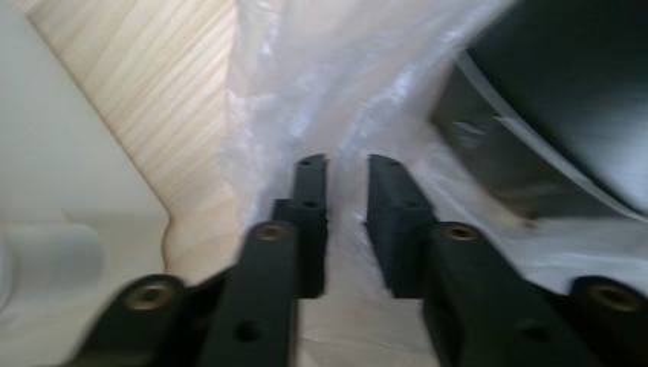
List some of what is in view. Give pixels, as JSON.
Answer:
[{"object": "box", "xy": [564, 98]}]

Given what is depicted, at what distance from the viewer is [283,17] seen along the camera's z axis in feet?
0.45

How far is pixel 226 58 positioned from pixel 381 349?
0.13 meters

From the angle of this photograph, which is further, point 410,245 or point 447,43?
point 447,43

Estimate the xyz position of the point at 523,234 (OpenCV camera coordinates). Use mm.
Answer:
(60, 16, 98)

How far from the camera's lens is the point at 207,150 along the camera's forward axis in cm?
14.1

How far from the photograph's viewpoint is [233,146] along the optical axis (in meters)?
0.14

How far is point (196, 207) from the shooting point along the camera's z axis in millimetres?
140

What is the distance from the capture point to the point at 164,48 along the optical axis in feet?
0.50

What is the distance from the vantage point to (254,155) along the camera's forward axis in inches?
5.01

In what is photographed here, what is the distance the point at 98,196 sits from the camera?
107 mm

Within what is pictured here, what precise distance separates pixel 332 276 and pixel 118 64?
14.0cm

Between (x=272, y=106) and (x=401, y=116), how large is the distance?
5.0 cm

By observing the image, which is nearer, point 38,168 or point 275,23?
point 38,168

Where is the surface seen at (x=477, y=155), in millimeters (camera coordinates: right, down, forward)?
(49, -9, 104)

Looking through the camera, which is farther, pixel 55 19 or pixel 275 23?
pixel 55 19

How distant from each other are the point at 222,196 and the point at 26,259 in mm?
76

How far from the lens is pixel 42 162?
96 millimetres
